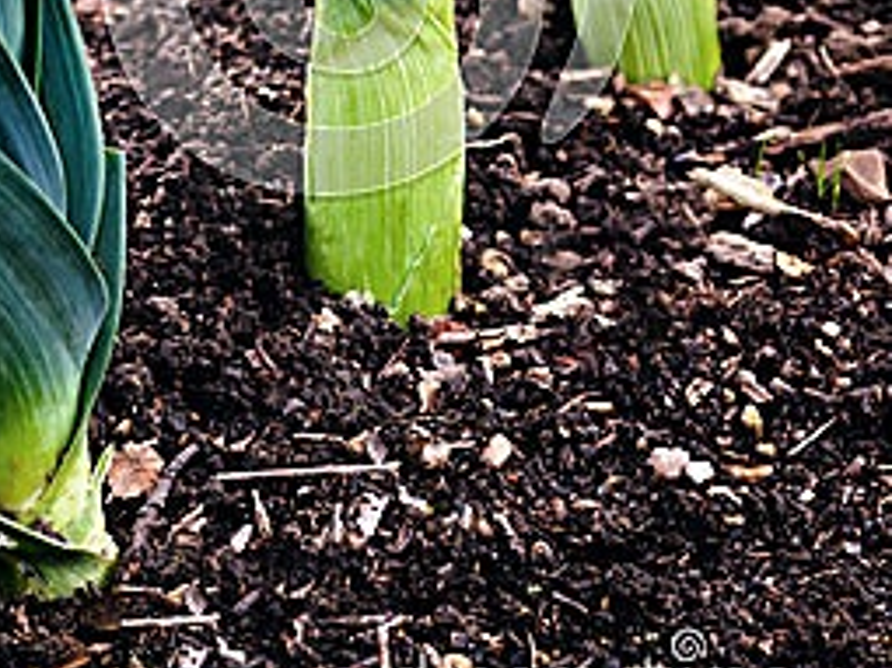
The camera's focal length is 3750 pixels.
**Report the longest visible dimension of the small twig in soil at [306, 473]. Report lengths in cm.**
4.5 centimetres

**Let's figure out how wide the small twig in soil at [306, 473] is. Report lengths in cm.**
0.3 centimetres

